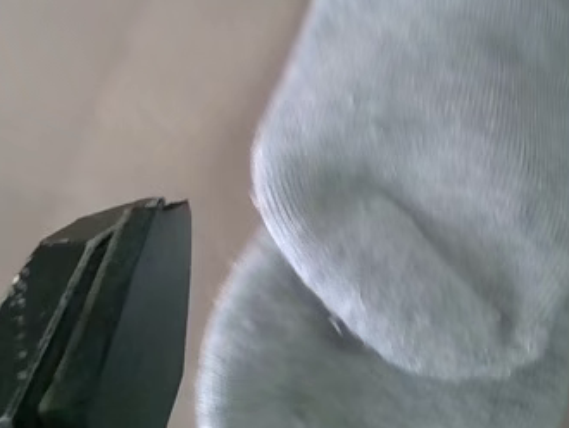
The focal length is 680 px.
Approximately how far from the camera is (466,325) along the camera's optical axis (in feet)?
0.44

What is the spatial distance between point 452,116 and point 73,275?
0.338ft

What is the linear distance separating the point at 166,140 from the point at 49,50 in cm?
3.4

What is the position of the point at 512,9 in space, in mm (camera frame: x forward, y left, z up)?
(166, -58, 52)

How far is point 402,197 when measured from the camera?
0.14 m

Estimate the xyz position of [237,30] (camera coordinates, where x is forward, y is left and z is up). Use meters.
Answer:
(0.169, 0.012, 0.046)

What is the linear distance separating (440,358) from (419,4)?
0.08 m

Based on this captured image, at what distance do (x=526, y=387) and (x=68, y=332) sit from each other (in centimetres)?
10.3

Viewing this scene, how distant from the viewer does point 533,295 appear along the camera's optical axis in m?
0.14

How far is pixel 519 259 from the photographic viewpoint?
0.14 m

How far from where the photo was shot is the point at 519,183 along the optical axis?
0.491ft

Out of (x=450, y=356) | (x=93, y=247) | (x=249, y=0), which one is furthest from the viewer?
(x=249, y=0)

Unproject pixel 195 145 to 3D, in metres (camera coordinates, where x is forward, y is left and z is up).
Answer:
(0.157, 0.020, 0.016)

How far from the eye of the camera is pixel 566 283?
0.14m

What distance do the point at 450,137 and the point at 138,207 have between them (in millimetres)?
84

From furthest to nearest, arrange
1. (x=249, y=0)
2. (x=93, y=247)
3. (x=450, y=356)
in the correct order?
1. (x=249, y=0)
2. (x=450, y=356)
3. (x=93, y=247)

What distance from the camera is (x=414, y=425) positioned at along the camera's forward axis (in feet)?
0.44

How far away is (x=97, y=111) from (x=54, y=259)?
87 mm

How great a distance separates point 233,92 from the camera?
16.3cm

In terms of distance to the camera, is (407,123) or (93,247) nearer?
(93,247)

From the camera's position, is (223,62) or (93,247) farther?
(223,62)

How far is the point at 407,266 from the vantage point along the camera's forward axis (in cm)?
13.5
